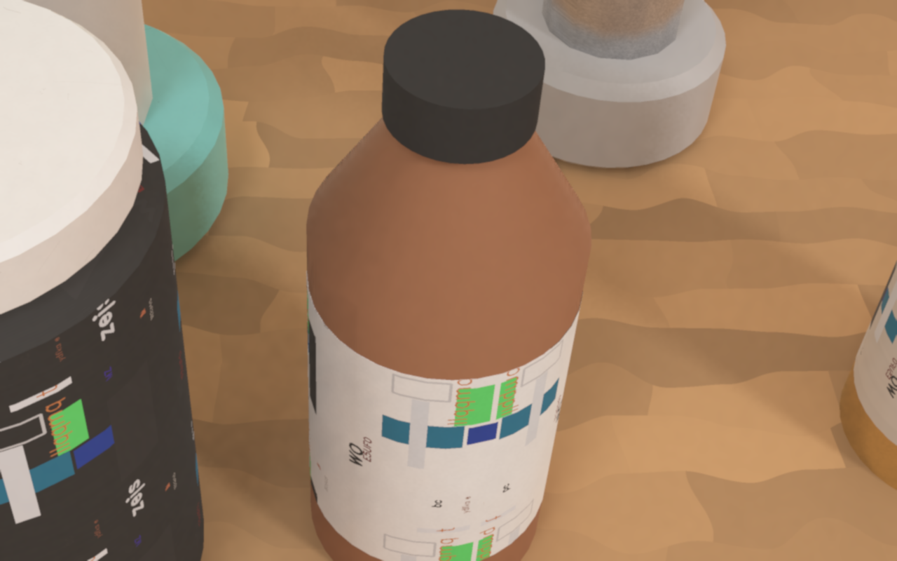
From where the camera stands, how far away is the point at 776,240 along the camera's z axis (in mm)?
435

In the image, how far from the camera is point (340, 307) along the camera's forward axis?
276 millimetres

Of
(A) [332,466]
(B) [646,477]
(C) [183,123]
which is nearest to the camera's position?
(A) [332,466]

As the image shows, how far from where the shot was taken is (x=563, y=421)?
380 mm

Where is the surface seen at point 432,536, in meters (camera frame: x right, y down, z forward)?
(-0.004, 0.059, 0.318)

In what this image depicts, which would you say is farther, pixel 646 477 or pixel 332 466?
pixel 646 477

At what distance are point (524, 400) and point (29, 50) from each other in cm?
12.0

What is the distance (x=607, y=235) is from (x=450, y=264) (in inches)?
6.92

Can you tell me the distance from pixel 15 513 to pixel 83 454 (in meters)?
0.017

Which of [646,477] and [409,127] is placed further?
[646,477]

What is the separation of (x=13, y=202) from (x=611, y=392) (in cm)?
20.4

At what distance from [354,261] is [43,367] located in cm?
6.4

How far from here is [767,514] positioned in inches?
14.30

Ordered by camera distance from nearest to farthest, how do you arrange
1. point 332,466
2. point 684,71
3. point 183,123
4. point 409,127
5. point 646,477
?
1. point 409,127
2. point 332,466
3. point 646,477
4. point 183,123
5. point 684,71

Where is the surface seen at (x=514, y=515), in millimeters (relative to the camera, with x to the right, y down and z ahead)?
(16, 55, 325)

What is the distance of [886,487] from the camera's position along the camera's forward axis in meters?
0.372

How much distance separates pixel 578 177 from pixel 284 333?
115 mm

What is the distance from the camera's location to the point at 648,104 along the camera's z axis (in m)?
0.431

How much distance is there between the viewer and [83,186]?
0.755 feet

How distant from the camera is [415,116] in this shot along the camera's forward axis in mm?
251

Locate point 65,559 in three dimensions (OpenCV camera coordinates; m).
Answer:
(-0.076, 0.055, 0.275)

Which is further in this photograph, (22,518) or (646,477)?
(646,477)

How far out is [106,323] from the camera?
24.3cm
